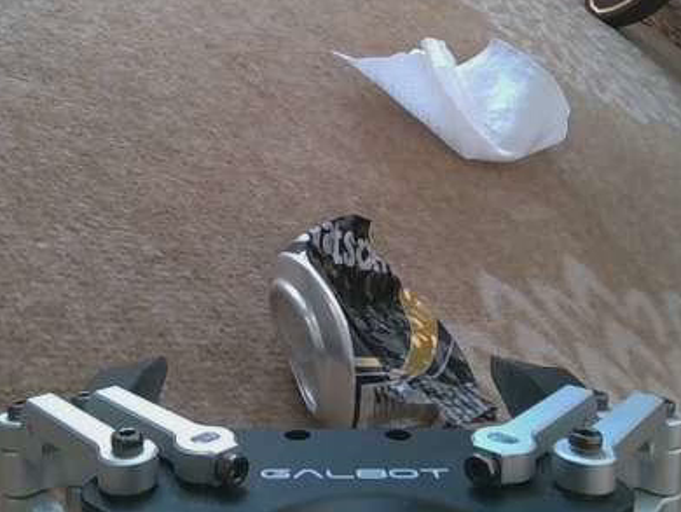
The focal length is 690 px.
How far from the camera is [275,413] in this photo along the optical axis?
250mm

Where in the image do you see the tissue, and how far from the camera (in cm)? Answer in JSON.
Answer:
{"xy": [474, 93], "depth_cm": 49.5}

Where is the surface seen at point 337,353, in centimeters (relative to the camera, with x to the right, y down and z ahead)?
(-0.1, 3.1, 22.3)

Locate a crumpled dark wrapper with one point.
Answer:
(357, 322)

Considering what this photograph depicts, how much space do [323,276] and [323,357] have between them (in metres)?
0.027

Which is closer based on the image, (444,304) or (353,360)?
(353,360)

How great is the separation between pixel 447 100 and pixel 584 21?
1.996ft

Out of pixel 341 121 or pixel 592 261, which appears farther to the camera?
pixel 592 261

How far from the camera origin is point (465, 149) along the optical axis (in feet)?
1.519

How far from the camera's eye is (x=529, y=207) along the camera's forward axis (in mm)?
471

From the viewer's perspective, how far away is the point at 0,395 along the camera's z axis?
20.0 cm

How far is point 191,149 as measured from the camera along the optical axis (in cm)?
32.3

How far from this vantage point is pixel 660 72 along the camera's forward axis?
980mm

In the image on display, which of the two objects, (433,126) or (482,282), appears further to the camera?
(433,126)

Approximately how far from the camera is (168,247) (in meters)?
0.274

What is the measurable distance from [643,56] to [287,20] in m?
0.718

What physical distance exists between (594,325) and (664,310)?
0.093 m

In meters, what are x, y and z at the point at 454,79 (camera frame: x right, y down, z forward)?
(0.081, -0.126, 0.484)

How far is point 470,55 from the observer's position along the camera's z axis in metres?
0.614
